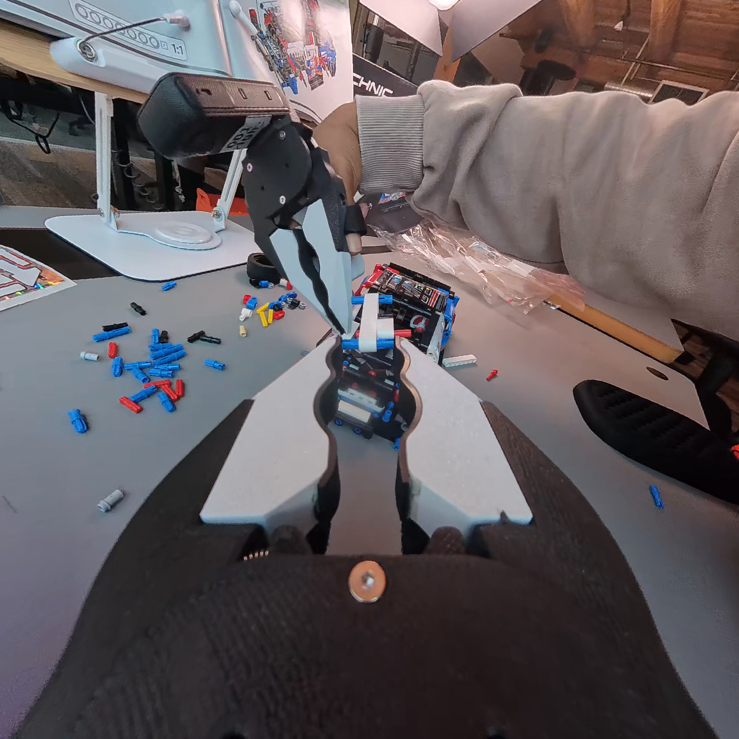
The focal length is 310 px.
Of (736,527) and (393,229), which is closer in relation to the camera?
(736,527)

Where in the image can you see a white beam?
(372, 320)

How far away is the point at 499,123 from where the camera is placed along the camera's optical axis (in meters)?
0.246

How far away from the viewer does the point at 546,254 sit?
28.5cm

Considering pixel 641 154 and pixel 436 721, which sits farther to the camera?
pixel 641 154

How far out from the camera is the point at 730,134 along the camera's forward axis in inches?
7.81

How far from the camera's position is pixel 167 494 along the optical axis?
6.7 centimetres

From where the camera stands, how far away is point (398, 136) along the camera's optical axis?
0.262m

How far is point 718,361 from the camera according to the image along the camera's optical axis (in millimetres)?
809

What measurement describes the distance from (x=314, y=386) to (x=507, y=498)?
6.2 cm

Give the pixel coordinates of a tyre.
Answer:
(260, 263)

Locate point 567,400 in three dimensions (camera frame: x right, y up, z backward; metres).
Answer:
(0.243, -0.038, -0.380)

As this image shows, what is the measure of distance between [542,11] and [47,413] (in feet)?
24.660

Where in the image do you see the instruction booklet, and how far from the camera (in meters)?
(280, 40), 0.333 meters

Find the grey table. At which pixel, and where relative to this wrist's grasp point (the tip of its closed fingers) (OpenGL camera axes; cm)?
(171, 450), offset (-12.0, -6.4, -3.5)

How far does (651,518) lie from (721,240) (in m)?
0.221

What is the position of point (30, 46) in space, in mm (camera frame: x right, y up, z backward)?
(-234, 223, -214)

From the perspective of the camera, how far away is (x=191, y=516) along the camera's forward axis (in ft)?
0.207

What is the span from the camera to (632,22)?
4.463 m

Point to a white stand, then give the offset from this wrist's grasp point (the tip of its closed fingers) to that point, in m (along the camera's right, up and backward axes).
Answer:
[160, 236], offset (-0.255, 0.148, -0.225)

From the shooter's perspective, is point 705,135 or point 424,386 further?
point 705,135

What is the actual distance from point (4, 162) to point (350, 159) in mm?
3251
